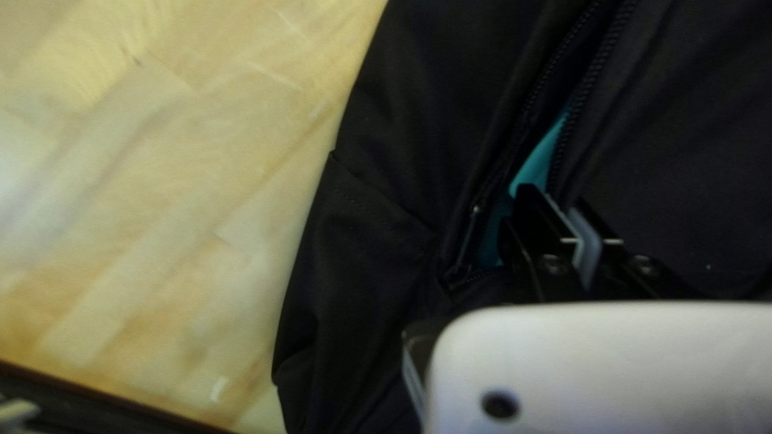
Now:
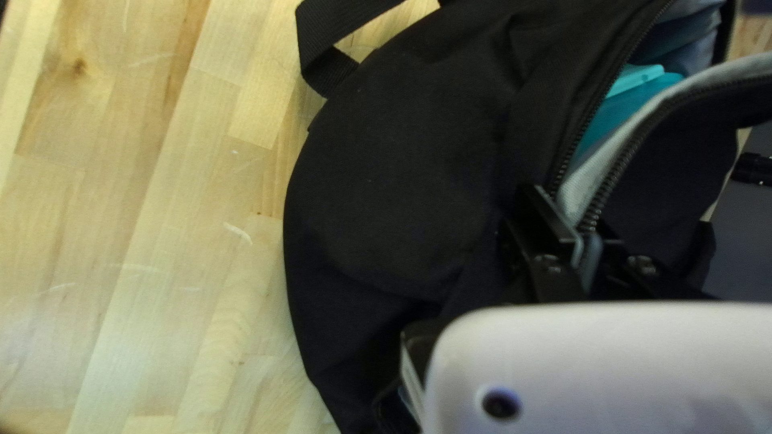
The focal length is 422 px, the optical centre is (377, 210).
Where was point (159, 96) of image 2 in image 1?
out of view
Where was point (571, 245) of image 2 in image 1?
on the gripper
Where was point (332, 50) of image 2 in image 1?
out of view
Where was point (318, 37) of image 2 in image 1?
out of view
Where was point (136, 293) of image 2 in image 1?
out of view
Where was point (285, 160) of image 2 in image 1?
out of view
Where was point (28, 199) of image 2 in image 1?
out of view
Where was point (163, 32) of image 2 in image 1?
out of view
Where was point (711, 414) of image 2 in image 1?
on the gripper
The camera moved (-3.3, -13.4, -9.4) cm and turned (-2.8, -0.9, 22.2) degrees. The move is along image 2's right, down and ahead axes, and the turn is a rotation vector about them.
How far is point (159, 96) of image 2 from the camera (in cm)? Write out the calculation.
Match in image 1: out of view, so can't triangulate
Estimated depth ≈ 21.6 cm
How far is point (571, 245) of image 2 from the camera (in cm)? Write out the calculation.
Match in image 1: it moves with the camera, so can't triangulate
Estimated depth ≈ 12.6 cm
